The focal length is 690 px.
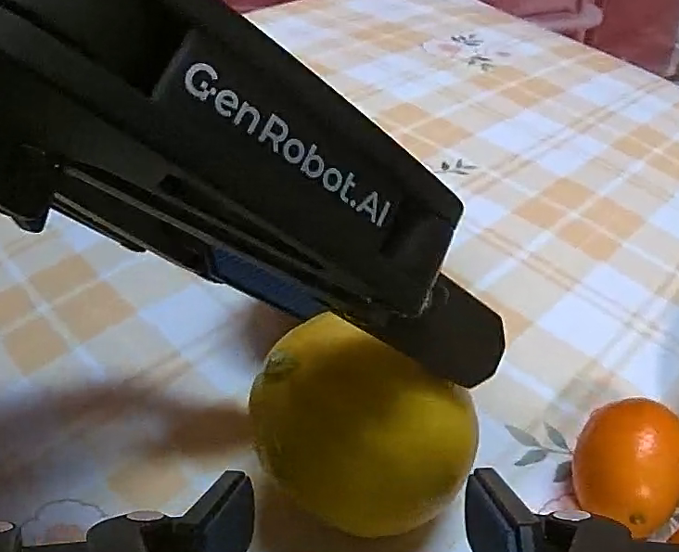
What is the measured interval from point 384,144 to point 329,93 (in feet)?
0.04

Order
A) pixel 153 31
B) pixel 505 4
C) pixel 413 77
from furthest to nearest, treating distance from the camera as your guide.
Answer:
pixel 505 4
pixel 413 77
pixel 153 31

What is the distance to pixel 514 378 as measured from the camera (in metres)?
0.23

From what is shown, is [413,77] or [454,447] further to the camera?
[413,77]

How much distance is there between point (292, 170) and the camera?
8.1 cm

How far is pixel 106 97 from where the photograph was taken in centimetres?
6.6

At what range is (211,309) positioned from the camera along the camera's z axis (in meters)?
0.25

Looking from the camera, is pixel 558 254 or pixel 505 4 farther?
pixel 505 4

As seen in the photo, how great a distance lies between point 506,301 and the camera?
259mm

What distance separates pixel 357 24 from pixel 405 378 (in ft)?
1.35

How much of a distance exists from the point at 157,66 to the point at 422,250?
0.149 feet

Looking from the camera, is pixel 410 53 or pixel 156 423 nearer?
pixel 156 423

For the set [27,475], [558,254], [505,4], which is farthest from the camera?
[505,4]

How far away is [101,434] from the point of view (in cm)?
20.5

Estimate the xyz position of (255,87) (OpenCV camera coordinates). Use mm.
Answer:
(-9, -21, 75)

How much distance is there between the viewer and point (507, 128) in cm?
37.0

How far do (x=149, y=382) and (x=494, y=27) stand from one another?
1.349 feet

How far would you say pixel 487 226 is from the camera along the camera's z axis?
0.29 metres

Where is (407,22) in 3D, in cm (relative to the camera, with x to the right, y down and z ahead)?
(5.0, -19.3, 50.0)

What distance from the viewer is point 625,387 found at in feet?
0.74

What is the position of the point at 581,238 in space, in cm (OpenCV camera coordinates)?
(10.6, -1.7, 29.2)

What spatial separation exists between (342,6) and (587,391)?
0.40 metres
